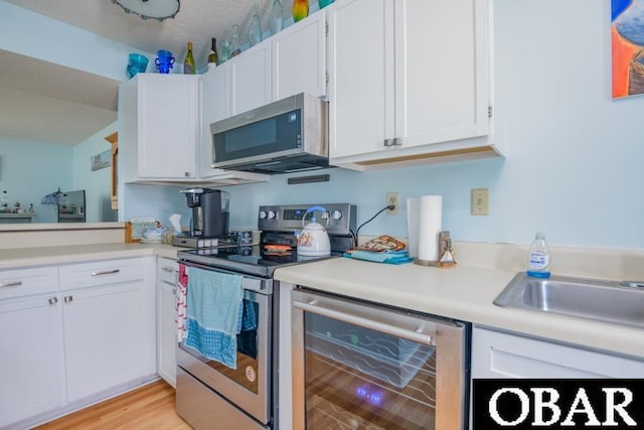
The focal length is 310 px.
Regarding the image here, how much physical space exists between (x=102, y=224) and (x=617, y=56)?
9.88ft

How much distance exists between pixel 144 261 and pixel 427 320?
1803mm

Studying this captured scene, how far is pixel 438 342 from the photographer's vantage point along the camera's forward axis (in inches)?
31.6

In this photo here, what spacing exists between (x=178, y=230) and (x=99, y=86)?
1.33 metres

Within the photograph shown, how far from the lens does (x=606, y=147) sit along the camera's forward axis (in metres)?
1.08

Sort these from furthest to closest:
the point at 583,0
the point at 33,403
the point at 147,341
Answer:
1. the point at 147,341
2. the point at 33,403
3. the point at 583,0

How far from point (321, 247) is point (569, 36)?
1291 millimetres

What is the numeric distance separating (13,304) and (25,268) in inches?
7.0

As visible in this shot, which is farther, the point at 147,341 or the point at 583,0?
the point at 147,341

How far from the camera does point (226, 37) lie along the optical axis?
2340 mm

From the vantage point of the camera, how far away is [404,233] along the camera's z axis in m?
1.55

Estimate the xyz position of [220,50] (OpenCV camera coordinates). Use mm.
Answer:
(-744, -1207, 2293)

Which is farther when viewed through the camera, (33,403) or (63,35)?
(63,35)

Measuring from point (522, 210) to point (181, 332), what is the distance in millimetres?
1666

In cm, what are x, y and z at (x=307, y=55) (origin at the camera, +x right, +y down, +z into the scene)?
(-7, -80, 156)

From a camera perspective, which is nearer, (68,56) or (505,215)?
(505,215)

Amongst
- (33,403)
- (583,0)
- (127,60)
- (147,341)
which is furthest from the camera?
(127,60)

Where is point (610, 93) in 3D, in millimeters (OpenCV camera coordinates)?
(992, -419, 1072)

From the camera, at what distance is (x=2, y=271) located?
1486 millimetres

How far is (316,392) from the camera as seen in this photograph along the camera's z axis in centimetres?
116

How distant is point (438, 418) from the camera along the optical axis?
81 centimetres

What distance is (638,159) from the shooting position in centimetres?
103

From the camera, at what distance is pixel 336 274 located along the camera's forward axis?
1.12 m
